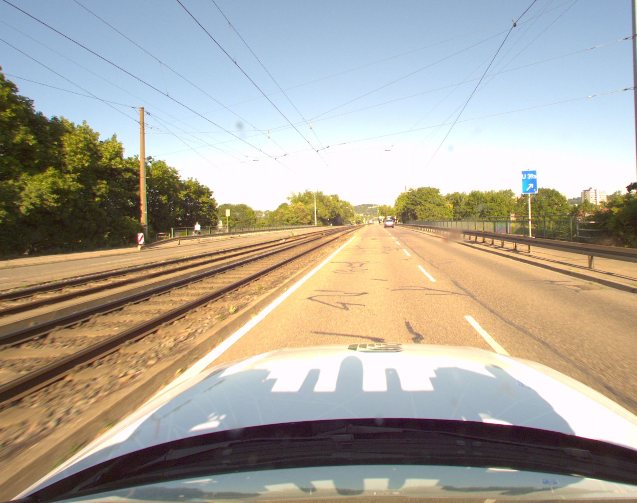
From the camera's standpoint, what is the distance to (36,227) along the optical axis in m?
23.0

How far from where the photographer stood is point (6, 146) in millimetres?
25460

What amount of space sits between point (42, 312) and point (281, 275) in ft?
14.4

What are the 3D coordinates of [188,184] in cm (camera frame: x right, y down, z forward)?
(-1553, -825, 4302)

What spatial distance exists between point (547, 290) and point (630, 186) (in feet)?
34.4

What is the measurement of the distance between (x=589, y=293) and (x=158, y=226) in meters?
38.3

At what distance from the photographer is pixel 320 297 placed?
6.77 meters

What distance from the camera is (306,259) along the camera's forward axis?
41.5 feet

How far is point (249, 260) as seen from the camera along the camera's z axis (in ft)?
40.7

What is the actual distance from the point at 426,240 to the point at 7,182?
80.3ft

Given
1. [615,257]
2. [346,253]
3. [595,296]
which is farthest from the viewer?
[346,253]

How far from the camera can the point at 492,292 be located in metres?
6.46

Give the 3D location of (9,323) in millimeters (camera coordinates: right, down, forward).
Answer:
(-4241, 956, 5512)

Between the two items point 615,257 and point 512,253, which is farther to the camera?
point 512,253

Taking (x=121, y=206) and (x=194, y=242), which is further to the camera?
(x=194, y=242)

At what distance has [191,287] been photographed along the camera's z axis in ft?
28.0

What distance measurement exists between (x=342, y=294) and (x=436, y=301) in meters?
1.97

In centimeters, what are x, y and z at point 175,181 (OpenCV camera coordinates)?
(-1488, -753, 3758)

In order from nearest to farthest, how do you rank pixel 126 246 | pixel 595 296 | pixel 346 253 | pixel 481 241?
pixel 595 296 → pixel 346 253 → pixel 481 241 → pixel 126 246

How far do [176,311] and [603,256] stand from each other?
9565mm

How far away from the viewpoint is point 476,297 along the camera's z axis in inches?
241

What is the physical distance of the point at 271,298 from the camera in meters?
6.68

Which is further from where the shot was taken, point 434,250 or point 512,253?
point 434,250
